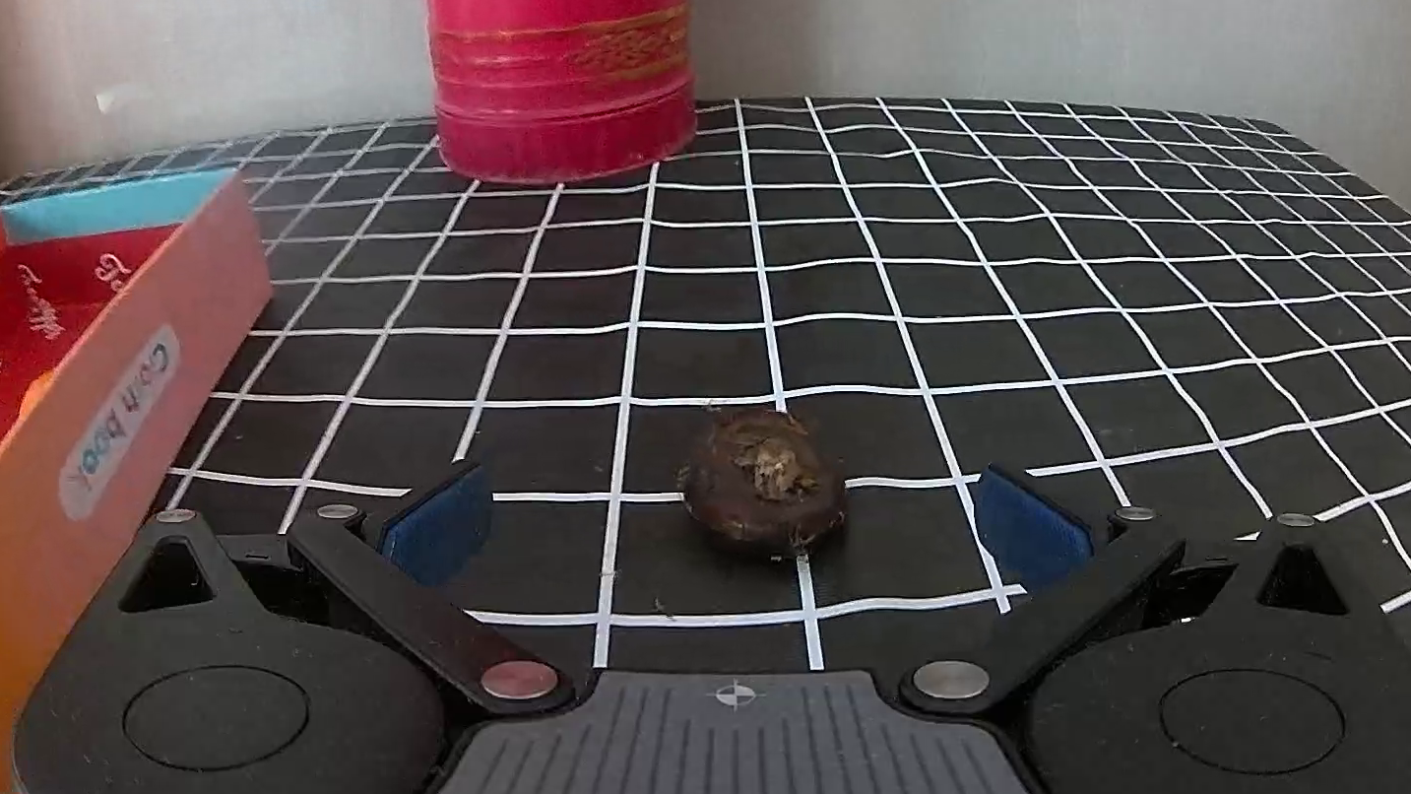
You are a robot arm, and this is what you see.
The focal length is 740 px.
With an aperture of 0.02 metres, is the gripper too narrow for the dark brown fruit @ x=755, y=483? Return JSON. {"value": true}
Compared to the colourful cardboard box @ x=137, y=372, does the dark brown fruit @ x=755, y=483 lie to the left or the right in this wrist-camera image? Return JSON. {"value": "right"}
